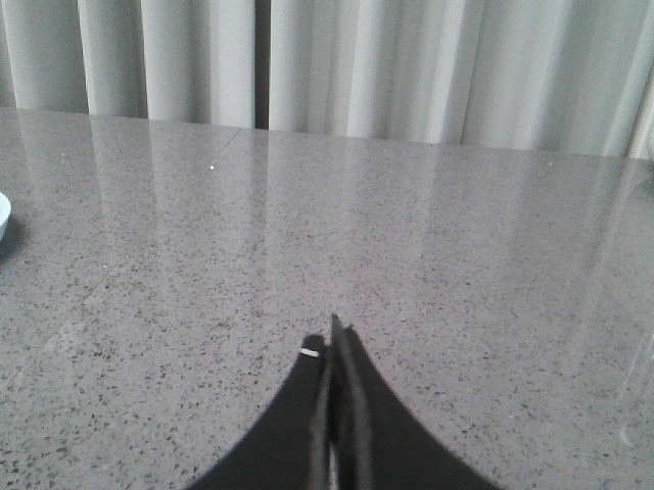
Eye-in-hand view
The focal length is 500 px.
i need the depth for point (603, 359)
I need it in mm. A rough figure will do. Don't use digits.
Two hundred seventy-eight millimetres.
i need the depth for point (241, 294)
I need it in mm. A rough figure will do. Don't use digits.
Three hundred twelve millimetres.
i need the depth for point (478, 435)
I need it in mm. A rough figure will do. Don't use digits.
Two hundred twenty-one millimetres.
